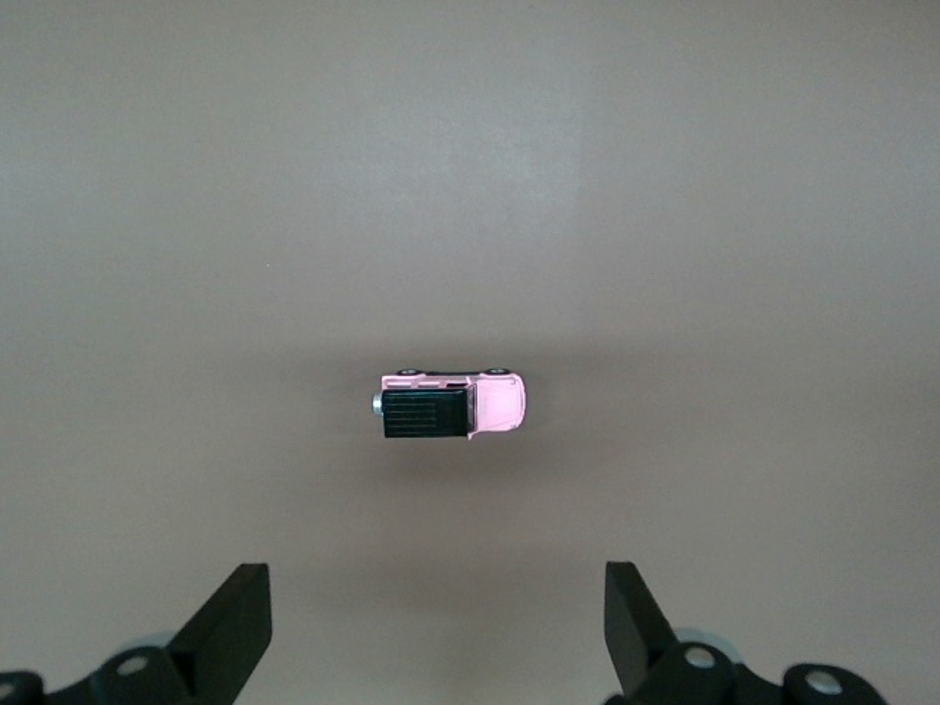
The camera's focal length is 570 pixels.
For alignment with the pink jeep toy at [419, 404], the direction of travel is left.
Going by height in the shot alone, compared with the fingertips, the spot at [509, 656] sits lower.
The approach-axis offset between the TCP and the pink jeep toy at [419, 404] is 30.8 cm.
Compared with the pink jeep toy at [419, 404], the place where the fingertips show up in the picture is lower.
